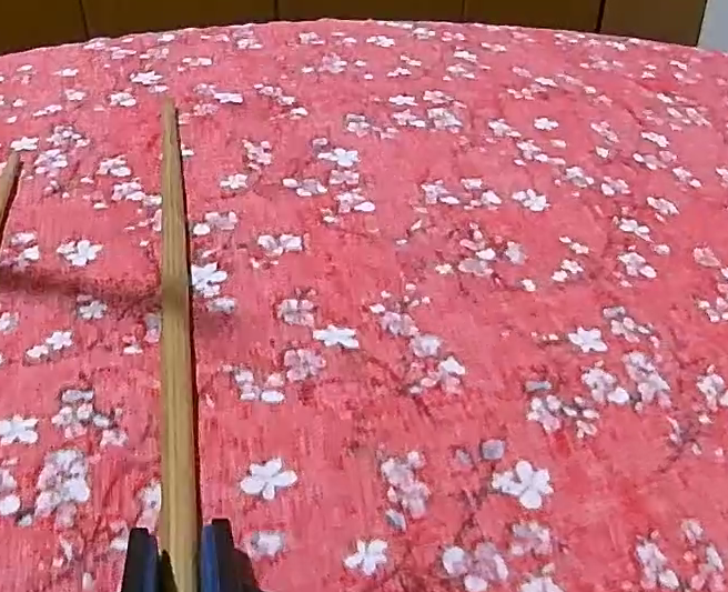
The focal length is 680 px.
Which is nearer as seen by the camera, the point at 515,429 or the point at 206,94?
the point at 515,429

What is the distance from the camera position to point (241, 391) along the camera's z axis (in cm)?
15.4

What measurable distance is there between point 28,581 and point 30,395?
4.9 centimetres

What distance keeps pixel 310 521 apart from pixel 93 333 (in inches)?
2.93

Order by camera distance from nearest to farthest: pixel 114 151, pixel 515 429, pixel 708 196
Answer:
1. pixel 515 429
2. pixel 114 151
3. pixel 708 196

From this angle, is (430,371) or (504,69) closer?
(430,371)

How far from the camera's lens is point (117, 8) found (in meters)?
1.190

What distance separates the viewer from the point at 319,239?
0.649ft

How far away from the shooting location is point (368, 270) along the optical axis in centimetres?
18.9

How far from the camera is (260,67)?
281 mm

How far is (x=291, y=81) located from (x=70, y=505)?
199 millimetres

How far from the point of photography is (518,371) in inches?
6.61

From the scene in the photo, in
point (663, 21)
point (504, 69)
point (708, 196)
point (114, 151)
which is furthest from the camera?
point (663, 21)

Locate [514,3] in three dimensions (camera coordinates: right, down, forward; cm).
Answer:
(37.5, -66.0, 145.0)

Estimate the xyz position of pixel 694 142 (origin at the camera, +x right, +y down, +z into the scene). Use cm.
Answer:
(15.3, -7.1, 28.1)

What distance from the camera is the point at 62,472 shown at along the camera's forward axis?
0.132 meters

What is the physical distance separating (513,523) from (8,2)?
1331 millimetres

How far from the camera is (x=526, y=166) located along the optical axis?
0.241 metres

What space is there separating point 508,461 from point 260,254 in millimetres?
89

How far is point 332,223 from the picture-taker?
0.204 m

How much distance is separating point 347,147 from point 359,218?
0.042 meters

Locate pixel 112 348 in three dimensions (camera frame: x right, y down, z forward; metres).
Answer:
(-0.061, 0.012, 0.159)

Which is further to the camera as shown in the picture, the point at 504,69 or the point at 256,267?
the point at 504,69
